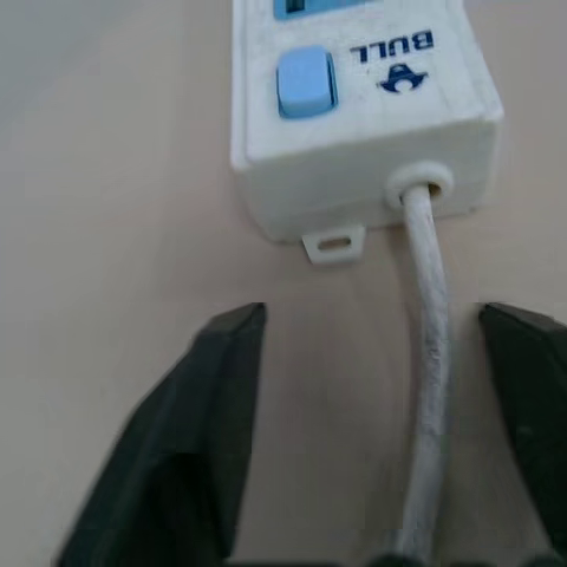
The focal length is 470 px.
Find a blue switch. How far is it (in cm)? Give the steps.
Pixel: (304, 82)
Endpoints: (277, 85), (332, 80)
Span in the image = √((332 - 277)² + (85 - 80)²) = 55 px
Real span ≈ 1.2 cm
Depth = focal length × real span / span in the image = 470 × 1.2 / 55 = 10.3 cm
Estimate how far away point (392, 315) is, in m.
0.113
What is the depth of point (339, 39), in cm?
11.2
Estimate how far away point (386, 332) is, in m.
0.111
